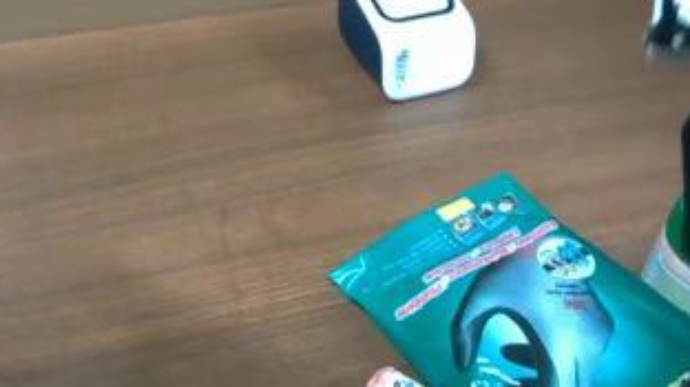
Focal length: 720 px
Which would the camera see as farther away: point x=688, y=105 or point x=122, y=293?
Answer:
I'd go with point x=688, y=105.
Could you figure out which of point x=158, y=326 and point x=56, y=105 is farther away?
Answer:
Point x=56, y=105 is more distant.
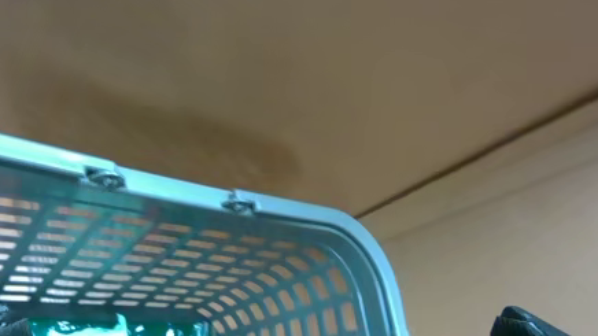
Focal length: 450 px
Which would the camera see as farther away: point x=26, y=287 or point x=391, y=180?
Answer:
I'd go with point x=391, y=180.
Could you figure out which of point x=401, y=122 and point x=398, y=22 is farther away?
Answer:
Point x=401, y=122 is more distant.
